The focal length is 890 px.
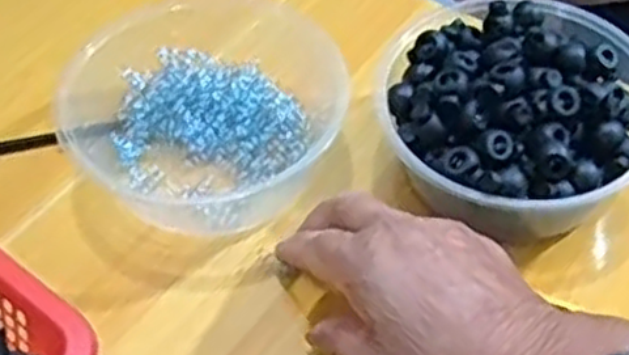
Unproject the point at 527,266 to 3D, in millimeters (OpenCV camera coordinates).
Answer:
(107, 45, 439)

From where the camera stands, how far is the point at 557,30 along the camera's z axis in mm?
476

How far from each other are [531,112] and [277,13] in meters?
0.15

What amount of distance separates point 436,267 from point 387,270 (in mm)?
19

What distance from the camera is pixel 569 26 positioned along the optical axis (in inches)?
18.62

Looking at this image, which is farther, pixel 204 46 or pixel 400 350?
pixel 204 46

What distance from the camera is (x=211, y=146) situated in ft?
1.60

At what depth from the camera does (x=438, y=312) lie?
337 millimetres

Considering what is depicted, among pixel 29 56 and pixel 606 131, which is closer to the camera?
pixel 606 131

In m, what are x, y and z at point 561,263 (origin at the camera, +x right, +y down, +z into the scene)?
(0.125, 0.044, 0.442)

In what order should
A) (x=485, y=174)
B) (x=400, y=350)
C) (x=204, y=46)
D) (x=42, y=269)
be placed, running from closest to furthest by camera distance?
(x=400, y=350) → (x=485, y=174) → (x=42, y=269) → (x=204, y=46)

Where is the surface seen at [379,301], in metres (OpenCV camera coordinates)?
(0.026, 0.048, 0.345)

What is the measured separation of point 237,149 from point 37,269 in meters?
0.12

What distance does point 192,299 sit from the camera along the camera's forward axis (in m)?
0.44

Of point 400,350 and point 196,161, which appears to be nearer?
point 400,350

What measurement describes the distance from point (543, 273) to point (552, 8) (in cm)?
14.4

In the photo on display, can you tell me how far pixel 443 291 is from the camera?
1.116ft

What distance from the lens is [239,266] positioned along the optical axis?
0.45 m

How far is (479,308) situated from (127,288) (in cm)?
18.8

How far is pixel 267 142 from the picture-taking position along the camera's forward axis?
487 millimetres

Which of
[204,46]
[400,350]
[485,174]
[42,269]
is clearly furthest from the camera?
[204,46]

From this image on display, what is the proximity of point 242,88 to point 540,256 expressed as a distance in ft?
0.61

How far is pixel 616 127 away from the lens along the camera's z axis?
42.4 cm
